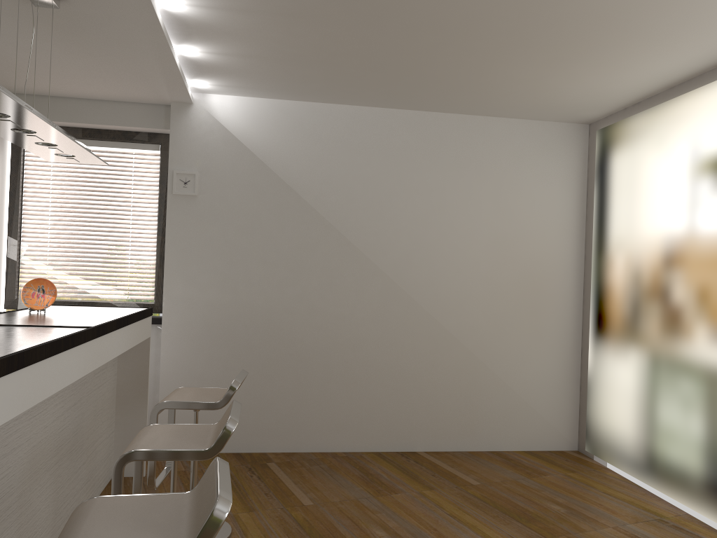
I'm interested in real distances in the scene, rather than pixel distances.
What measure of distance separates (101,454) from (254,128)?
8.42 feet

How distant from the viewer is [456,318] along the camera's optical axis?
5.07 m

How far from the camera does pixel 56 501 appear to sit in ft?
9.74

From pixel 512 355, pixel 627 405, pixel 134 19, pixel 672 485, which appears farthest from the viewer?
pixel 512 355

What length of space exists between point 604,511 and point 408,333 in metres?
1.88

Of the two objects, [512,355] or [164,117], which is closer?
[164,117]

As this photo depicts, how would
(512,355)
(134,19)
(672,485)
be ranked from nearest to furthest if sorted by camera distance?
(134,19), (672,485), (512,355)

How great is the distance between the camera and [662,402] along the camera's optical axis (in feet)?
13.6

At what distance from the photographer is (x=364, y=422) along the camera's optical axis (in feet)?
16.2

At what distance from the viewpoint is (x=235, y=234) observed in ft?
15.7

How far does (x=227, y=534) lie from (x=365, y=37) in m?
2.82

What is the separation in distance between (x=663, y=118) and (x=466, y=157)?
1.47m

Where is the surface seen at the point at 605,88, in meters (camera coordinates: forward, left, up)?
(4.27, -1.70, 1.24)

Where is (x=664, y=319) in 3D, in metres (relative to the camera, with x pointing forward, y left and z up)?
(4.14, -2.04, -0.34)

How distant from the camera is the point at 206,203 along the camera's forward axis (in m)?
4.76

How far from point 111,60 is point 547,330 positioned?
12.6 ft

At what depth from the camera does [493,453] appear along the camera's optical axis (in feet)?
16.5

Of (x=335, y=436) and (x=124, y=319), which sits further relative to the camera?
(x=335, y=436)

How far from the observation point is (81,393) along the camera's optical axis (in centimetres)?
332

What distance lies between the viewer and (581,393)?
521 cm

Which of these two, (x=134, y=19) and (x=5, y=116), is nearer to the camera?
(x=5, y=116)

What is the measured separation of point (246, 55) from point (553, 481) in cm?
356

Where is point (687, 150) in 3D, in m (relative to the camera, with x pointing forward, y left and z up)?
(3.98, -2.11, 0.76)
